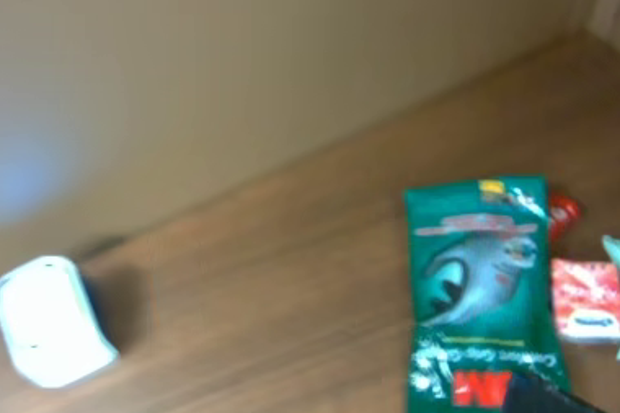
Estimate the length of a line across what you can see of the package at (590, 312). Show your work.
Actual span ≈ 7.4 cm
Edges: (587, 261), (592, 341)
Span in pixels = √((592 - 587)² + (341 - 261)²) = 80 px
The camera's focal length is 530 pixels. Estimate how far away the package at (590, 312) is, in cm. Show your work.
Depth = focal length · actual span / span in pixels = 530 · 7.4 / 80 = 49.0 cm
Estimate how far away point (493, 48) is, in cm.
66.1
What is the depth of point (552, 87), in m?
0.653
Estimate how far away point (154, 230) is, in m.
0.702
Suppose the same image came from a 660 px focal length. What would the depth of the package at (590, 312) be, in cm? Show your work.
Depth = focal length · actual span / span in pixels = 660 · 7.4 / 80 = 61.0 cm
